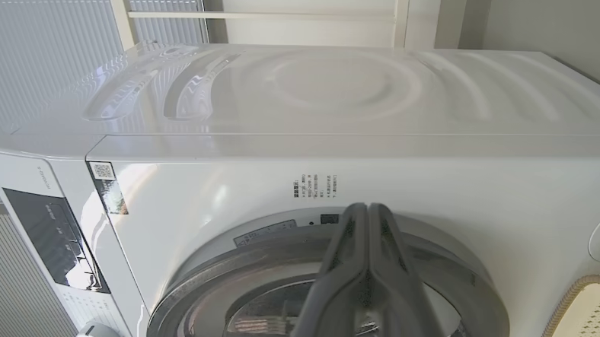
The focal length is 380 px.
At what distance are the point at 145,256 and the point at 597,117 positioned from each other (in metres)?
0.56

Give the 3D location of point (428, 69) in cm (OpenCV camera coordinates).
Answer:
(20.2, -15.5, 55.4)

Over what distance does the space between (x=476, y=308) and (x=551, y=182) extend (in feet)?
0.53

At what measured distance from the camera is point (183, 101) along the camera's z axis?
0.50m

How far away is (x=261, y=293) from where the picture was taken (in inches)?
17.63

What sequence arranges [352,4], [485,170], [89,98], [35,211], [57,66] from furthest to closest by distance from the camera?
[57,66], [352,4], [89,98], [35,211], [485,170]

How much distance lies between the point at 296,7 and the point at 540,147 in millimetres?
875

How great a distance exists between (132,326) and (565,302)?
0.57m

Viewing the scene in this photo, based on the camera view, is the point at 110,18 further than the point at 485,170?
Yes

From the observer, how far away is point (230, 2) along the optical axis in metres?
1.08

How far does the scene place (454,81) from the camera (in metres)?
0.51

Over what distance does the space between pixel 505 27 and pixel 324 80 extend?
58.0cm

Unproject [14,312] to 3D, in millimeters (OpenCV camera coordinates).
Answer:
(-1261, 639, 1825)

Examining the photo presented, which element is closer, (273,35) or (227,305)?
(227,305)

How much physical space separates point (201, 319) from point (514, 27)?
2.825 ft

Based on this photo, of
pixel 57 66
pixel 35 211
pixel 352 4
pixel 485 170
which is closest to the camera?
pixel 485 170

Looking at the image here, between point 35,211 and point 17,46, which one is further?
point 17,46

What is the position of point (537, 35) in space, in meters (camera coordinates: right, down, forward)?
(0.489, -0.275, 0.685)

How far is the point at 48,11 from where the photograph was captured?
1.13 m

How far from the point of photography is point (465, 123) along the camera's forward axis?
1.318 ft

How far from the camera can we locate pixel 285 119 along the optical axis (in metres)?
0.43

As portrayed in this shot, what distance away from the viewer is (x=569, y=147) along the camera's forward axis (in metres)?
0.35

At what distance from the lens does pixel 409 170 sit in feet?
1.19
